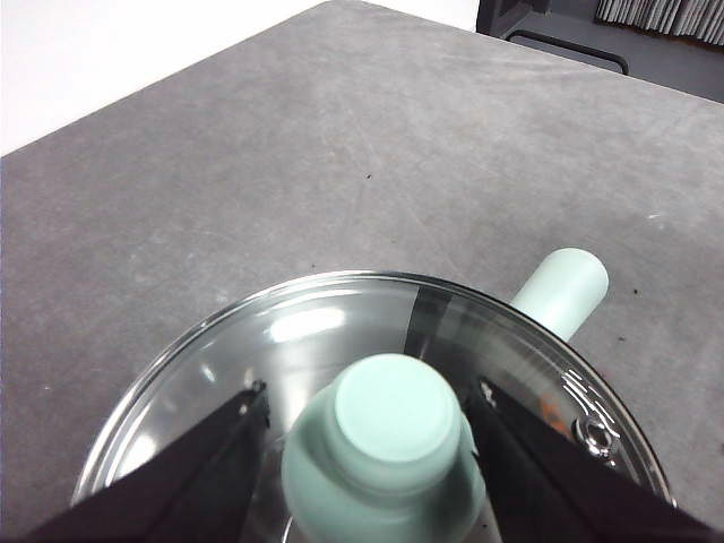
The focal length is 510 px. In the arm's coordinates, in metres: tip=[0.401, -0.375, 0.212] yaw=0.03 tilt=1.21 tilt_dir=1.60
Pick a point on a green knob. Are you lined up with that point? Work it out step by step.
Green knob: at (378, 423)
Going straight down, the gripper lands at: (374, 395)
Gap right in the picture: about 0.001 m
Gap up in the picture: about -0.015 m
Picture right, in the arm's axes = (cos(yaw), sin(yaw)) = (cos(0.03), sin(0.03)) = (1.000, 0.030)
Picture up, in the arm's axes = (-sin(yaw), cos(yaw)) = (-0.030, 1.000)
Move = gap right * picture right + gap up * picture up = 0.001 * (1.000, 0.030) + (-0.015) * (-0.030, 1.000) = (0.001, -0.015) m
Target = tip + move = (0.401, -0.375) + (0.001, -0.015) = (0.402, -0.390) m
Distance to move = sqrt(0.001^2 + (-0.015)^2) = 0.015 m
Lined up (within 0.02 m)? 0.015 < 0.02, so yes
